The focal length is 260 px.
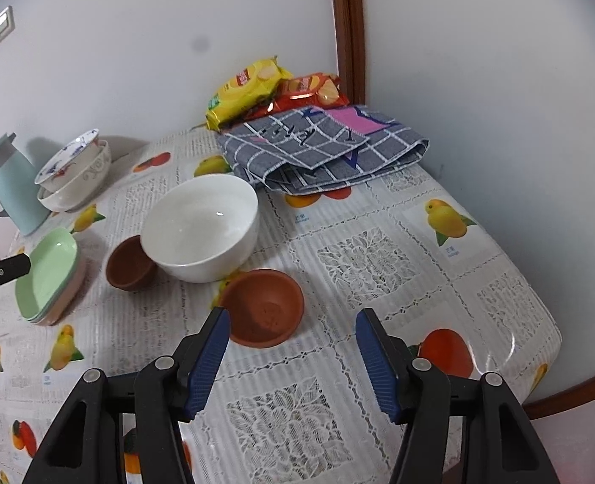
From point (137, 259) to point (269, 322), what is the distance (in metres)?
0.17

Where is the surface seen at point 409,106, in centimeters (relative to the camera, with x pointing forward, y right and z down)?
(46.5, 23.8, -28.7)

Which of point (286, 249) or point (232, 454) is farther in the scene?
point (286, 249)

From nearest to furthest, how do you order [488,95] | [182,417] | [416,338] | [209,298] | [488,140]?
1. [182,417]
2. [416,338]
3. [209,298]
4. [488,95]
5. [488,140]

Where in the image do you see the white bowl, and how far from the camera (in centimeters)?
[203, 229], 28.7 centimeters

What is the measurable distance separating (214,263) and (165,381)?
0.482 feet

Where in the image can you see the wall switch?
(0, 27)

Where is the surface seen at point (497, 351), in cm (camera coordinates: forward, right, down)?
(17.0, 18.3, 9.8)

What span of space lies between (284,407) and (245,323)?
79mm

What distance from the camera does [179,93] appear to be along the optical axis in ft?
1.58

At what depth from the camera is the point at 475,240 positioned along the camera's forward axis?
0.25 m

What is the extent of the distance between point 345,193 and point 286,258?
0.390ft

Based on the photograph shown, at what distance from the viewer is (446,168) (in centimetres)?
43.9

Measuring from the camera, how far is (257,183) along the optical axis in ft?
1.08

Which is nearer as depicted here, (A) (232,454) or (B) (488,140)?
(A) (232,454)

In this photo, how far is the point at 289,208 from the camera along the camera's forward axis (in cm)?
31.3

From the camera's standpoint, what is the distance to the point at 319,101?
0.42 m

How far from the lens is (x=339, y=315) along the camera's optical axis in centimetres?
22.0

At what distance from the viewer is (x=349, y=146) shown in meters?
0.34
